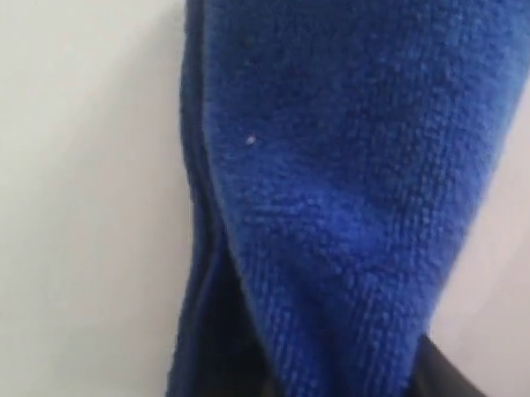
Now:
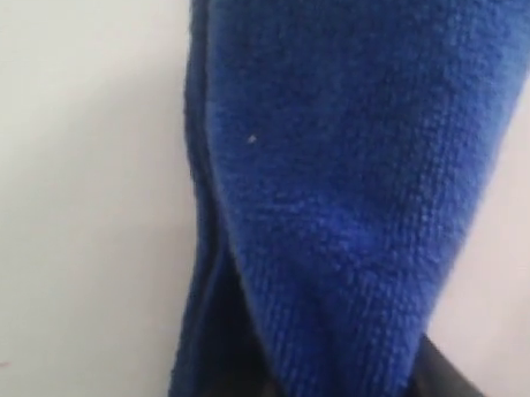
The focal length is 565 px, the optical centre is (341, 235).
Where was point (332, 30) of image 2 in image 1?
moved
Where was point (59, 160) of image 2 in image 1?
[34, 98]
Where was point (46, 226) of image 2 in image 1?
[29, 168]
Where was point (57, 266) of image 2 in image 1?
[45, 210]
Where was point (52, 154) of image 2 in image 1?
[26, 93]
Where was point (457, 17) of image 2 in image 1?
moved
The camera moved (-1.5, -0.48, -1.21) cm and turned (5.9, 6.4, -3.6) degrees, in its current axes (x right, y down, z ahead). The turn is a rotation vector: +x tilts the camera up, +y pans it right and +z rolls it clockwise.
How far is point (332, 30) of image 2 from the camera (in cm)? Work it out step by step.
In image 1: it moved, so can't triangulate
Depth ≈ 9.6 cm
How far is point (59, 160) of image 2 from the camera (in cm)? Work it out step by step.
In image 1: (34, 98)
Lens distortion: small
Corrected for the turn = (34, 98) rotated by (-5.9, -6.4, 3.6) degrees = (-37, 129)
Parallax in x = -37 - 59 = -96 px
Pixels from centre = -37 - 341 = -378 px
Depth = (focal length × move right - pixels from centre × move ahead) / parallax = (565 × (-1.5) - (-378) × (-1.21)) / (-96) = (-847.5 - 457.38) / (-96) = -1304.88 / (-96) = 13.6 cm
